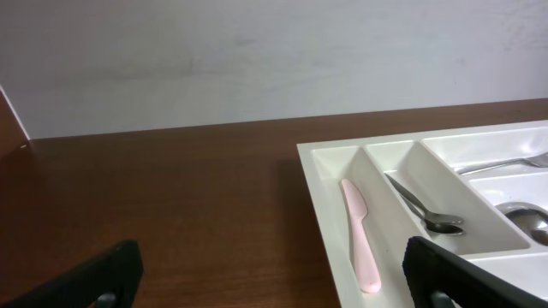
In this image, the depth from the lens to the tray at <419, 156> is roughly 397 mm.
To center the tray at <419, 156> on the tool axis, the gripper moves 208 mm to the right and 105 mm down.
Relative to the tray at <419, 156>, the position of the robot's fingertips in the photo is lower.
